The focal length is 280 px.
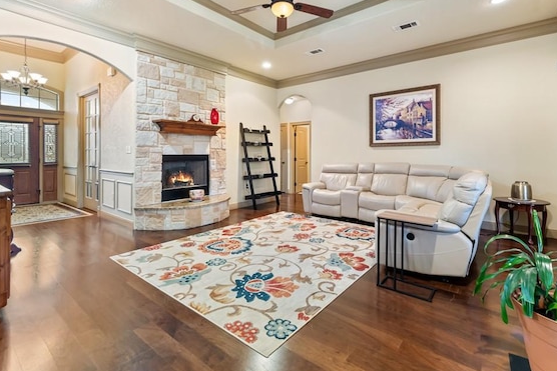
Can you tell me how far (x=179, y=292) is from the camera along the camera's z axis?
2.46m

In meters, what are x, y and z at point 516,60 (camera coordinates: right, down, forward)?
(3.55, -1.87, 3.91)

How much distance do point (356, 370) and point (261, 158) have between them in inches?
213

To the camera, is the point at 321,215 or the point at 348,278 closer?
the point at 348,278

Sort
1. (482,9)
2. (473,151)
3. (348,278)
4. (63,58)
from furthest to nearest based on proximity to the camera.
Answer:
(63,58) > (473,151) > (482,9) > (348,278)

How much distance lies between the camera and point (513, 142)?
400 centimetres

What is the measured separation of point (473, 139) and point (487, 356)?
379 centimetres

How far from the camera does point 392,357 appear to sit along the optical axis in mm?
1638

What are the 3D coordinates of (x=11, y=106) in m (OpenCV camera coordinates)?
(-5.83, -1.75, 6.26)

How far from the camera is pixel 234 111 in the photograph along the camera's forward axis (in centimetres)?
603

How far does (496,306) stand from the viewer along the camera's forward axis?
7.00 ft

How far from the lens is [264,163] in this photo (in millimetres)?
6843

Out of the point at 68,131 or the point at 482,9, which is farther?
the point at 68,131

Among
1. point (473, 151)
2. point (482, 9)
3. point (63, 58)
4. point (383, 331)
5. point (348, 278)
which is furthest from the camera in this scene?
point (63, 58)

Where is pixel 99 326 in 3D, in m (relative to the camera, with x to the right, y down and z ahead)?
(-1.23, 0.97, 2.00)

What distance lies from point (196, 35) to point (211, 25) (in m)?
0.46

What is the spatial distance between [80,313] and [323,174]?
454 cm

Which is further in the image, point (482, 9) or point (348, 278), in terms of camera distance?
point (482, 9)

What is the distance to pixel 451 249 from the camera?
2.48m

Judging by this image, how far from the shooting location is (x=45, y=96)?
265 inches

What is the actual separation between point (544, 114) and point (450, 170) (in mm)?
1404

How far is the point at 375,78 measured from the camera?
5372 mm

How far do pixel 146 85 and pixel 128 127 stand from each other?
77cm
